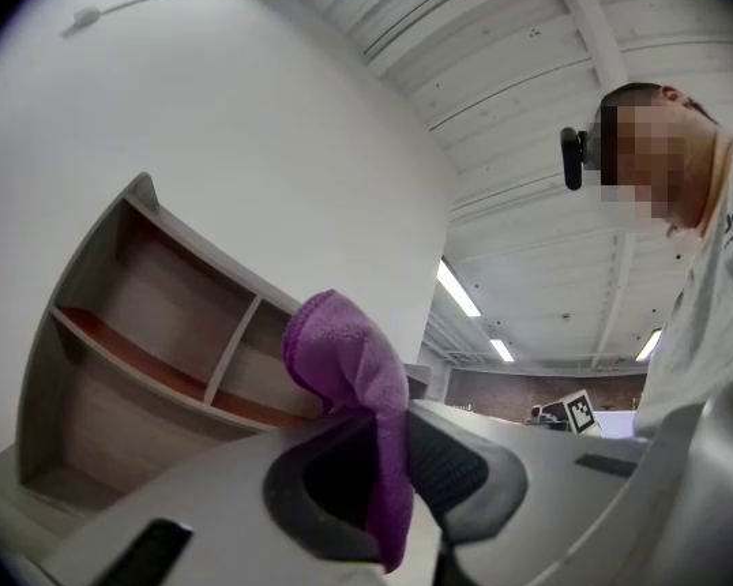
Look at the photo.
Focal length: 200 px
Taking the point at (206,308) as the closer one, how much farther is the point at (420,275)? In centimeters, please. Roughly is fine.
54 centimetres
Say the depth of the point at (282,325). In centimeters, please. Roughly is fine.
49 centimetres
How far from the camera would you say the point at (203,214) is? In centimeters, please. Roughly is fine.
40 centimetres
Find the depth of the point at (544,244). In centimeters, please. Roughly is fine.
153 centimetres
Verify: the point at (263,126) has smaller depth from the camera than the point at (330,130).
Yep
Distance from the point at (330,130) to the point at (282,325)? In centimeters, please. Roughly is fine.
74 centimetres
